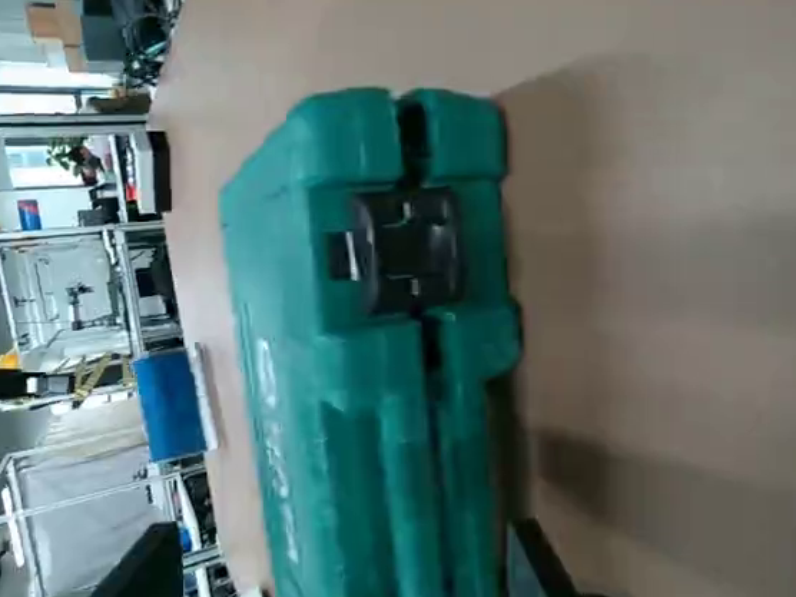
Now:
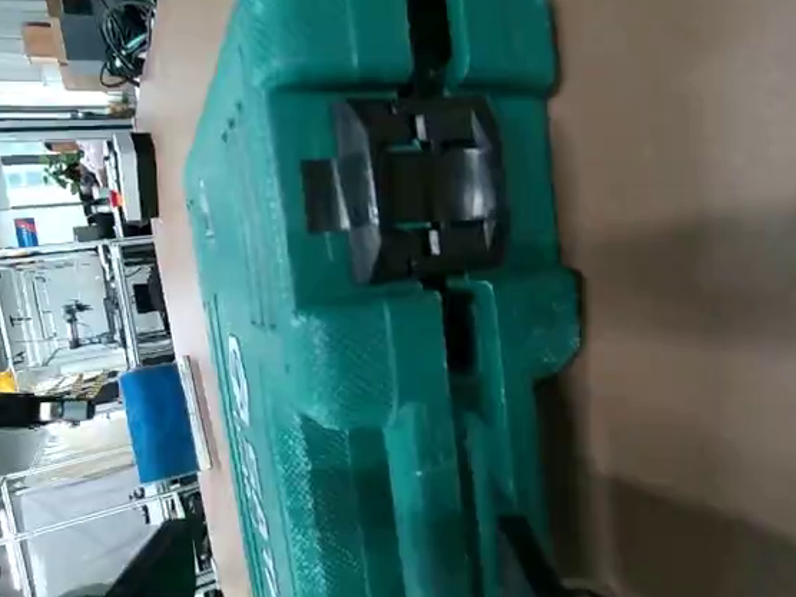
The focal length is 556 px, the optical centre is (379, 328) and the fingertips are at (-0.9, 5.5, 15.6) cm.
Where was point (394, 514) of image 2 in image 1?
[385, 469]
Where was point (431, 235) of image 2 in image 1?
[413, 282]
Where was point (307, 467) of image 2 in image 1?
[323, 438]
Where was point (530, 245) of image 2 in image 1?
[485, 284]
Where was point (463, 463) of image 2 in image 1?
[433, 435]
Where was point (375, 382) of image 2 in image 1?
[373, 381]
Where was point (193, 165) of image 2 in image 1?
[230, 199]
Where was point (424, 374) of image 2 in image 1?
[407, 375]
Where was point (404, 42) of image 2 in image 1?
[397, 157]
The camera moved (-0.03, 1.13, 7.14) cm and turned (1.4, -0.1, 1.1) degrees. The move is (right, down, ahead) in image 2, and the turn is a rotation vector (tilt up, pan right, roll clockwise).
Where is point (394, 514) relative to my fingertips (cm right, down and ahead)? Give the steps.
Match in image 1: (385, 469)
Lens distortion: small
With the camera's turn undone = (385, 469) rotated by (-1.4, 0.1, -1.1) degrees = (389, 483)
Disparity in y = 483 - 514 = -31 px
Pixels from centre = 483 - 328 = 155 px
Depth = (focal length · move down - pixels from centre · move ahead) / disparity = (556 · 1.13 - 155 · 7.14) / (-31) = (628.28 - 1106.7) / (-31) = -478.42 / (-31) = 15.4 cm
Right of the camera = (x - centre x) · depth / focal length = (394 - 379) · 15.4 / 556 = 0.4 cm
Down from the camera = (y - centre y) · depth / focal length = (514 - 328) · 15.4 / 556 = 5.2 cm
Offset = (right, down, depth) - fingertips = (0.4, 5.2, 15.4) - (-0.9, 5.5, 15.6) = (1.3, -0.3, -0.2) cm
Would closing now pinch that exact spot? yes
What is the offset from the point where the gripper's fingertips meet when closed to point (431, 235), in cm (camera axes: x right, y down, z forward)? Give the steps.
Match in image 1: (413, 282)
Lens distortion: small
With the camera's turn undone = (413, 282) rotated by (-1.4, 0.1, -1.1) degrees = (413, 295)
Disparity in y = 295 - 235 = 60 px
Pixels from centre = 295 - 328 = -33 px
Depth = (focal length · move down - pixels from centre · move ahead) / disparity = (556 · 1.13 - (-33) · 7.14) / 60 = (628.28 - (-235.62)) / 60 = 863.9 / 60 = 14.4 cm
Right of the camera = (x - centre x) · depth / focal length = (431 - 379) · 14.4 / 556 = 1.3 cm
Down from the camera = (y - centre y) · depth / focal length = (235 - 328) · 14.4 / 556 = -2.4 cm
Offset = (right, down, depth) - fingertips = (1.3, -2.4, 14.4) - (-0.9, 5.5, 15.6) = (2.2, -7.9, -1.2) cm
Would closing now pinch that exact spot? no
